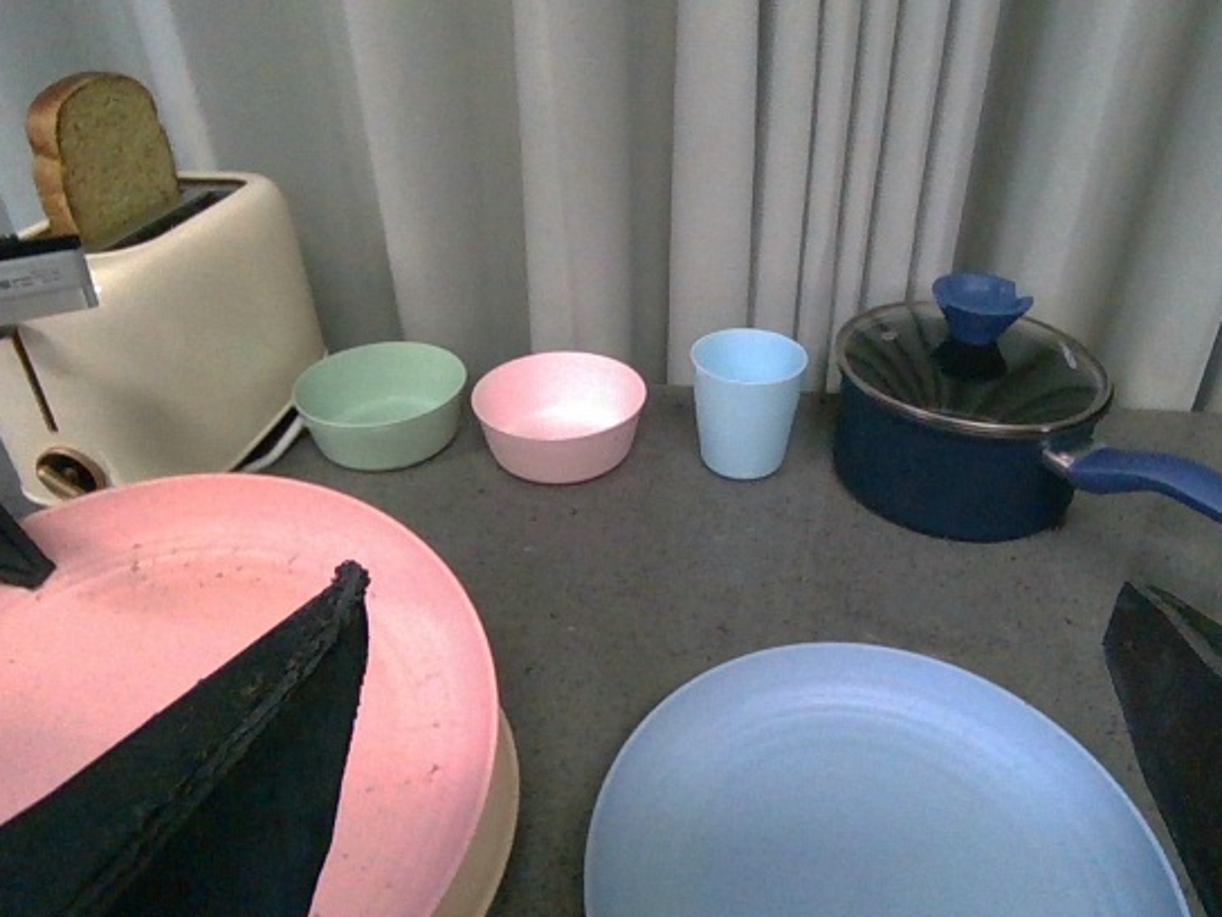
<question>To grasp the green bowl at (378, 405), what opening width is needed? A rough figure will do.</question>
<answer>110 millimeters</answer>
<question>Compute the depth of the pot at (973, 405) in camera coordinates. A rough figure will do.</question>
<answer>520 millimeters</answer>
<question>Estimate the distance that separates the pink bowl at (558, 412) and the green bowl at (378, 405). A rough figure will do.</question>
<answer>134 millimeters</answer>
